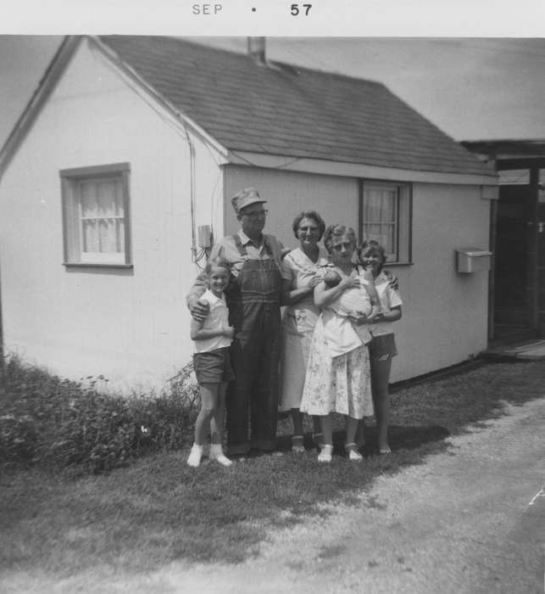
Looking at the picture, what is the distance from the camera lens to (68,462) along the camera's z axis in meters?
4.59

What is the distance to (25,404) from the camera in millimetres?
5301

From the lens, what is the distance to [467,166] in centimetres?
848

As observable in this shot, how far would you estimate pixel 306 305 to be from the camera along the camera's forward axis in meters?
4.84

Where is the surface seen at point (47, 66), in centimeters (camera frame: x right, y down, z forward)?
(-168, -172, 509)

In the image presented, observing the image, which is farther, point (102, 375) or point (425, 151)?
point (425, 151)

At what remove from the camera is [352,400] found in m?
4.65

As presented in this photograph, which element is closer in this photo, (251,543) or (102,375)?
(251,543)

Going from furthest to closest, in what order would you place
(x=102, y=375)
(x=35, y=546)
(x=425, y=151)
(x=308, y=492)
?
(x=425, y=151) > (x=102, y=375) > (x=308, y=492) > (x=35, y=546)

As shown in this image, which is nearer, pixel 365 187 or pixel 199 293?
pixel 199 293

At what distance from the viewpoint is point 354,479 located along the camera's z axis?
439 cm

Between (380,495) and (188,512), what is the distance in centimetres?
118

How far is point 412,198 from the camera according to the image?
25.2 ft

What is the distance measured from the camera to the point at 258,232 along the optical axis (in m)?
4.66

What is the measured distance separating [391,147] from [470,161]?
4.97 feet

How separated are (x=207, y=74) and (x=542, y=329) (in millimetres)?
6208

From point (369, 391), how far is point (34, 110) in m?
4.06

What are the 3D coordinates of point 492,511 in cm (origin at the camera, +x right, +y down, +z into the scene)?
(128, 125, 398)

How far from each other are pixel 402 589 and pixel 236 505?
3.82 feet

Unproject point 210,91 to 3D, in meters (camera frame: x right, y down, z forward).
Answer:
(-0.58, -1.92, 6.39)

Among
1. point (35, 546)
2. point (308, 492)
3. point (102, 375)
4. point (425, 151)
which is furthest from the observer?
point (425, 151)

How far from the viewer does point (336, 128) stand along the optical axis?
7246 millimetres

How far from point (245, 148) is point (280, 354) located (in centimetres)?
186
